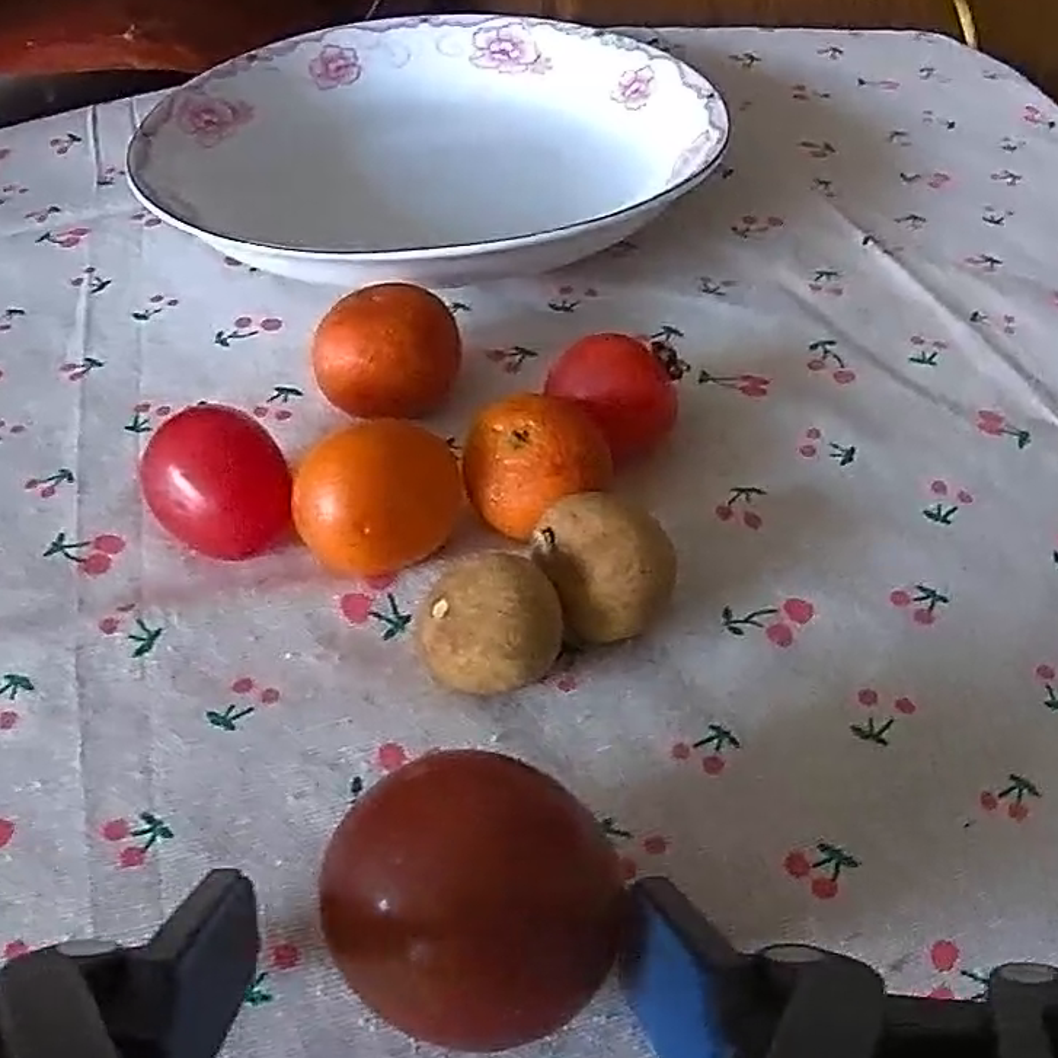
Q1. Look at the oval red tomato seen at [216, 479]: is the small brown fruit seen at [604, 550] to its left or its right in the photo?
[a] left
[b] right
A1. b

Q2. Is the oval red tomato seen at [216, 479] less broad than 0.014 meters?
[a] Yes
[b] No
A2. b

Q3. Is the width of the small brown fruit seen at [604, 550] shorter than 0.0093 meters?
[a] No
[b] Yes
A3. a

